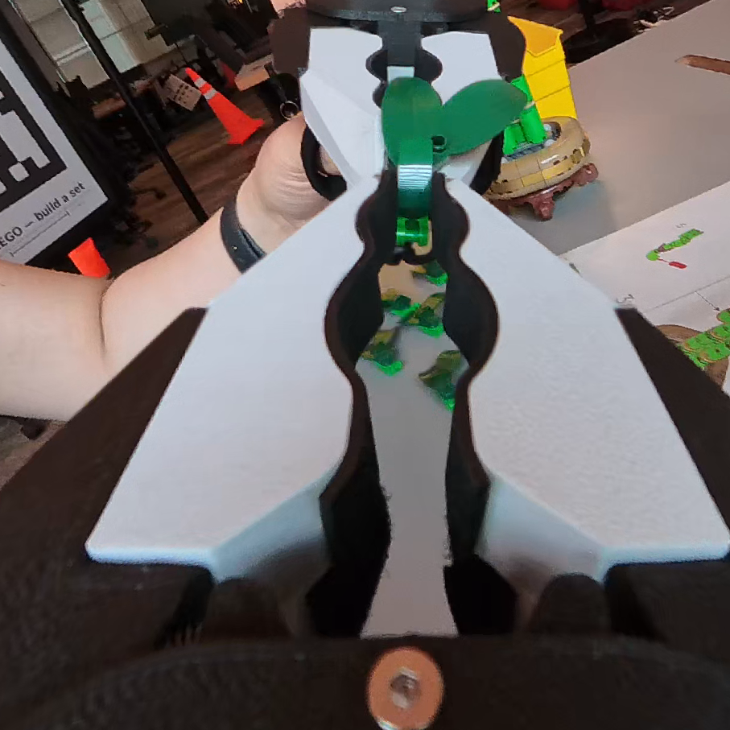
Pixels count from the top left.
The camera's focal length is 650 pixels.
Camera distance of the surface at 12,220 in centimeters?
Answer:
approx. 81.3 cm
Estimate depth: the surface at 303,245. Measure in centimeters.
Answer:
approx. 10.8 cm
how far the surface at 709,103 from the part-built bamboo model seen at 544,148
Measure in centimeters.
Answer:
approx. 19.0 cm
i need the depth for the surface at 59,186
Measure in centimeters.
Answer:
approx. 86.6 cm
Relative to the surface at 709,103, how far back does the surface at 78,153 sit in centimeters?
Answer:
approx. 37.3 cm
The surface at 279,2 vs the part-built bamboo model seen at 544,148: is the first one farther from the camera?
Answer:
yes
What's the depth of the surface at 365,702 in this frame in centimeters?
Answer:
approx. 5.6 cm
Taking depth into account, what's the distance between the surface at 59,186 and the surface at 78,153 in centimeters?
Answer:
approx. 6.1 cm
